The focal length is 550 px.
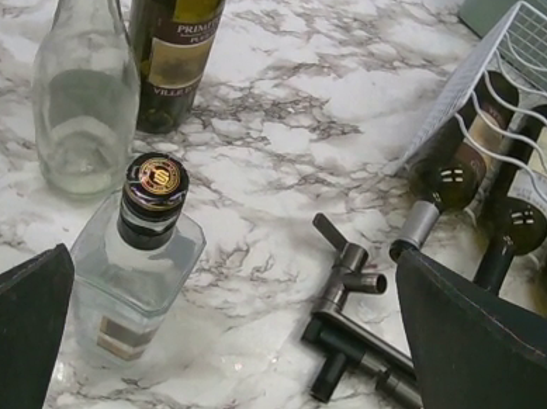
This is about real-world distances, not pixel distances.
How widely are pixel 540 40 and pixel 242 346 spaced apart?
0.487 m

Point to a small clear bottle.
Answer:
[135, 271]

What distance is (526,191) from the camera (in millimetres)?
596

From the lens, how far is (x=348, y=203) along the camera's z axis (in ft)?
2.016

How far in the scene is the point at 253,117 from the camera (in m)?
0.626

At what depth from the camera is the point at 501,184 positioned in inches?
24.14

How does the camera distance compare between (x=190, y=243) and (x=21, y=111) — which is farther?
(x=21, y=111)

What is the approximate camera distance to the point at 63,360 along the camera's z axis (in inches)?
17.94

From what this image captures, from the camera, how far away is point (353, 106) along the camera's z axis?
681 mm

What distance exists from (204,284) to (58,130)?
196mm

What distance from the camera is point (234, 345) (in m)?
0.506

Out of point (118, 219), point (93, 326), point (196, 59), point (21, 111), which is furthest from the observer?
point (21, 111)

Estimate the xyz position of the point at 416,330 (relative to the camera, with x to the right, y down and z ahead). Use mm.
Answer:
(35, 31, 134)

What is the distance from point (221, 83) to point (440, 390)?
554 millimetres

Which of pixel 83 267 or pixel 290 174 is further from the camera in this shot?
pixel 290 174

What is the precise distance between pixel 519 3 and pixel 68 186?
0.522 meters

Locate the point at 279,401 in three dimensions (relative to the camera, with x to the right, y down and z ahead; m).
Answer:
(0.005, 0.177, 0.498)

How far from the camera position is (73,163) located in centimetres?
46.1
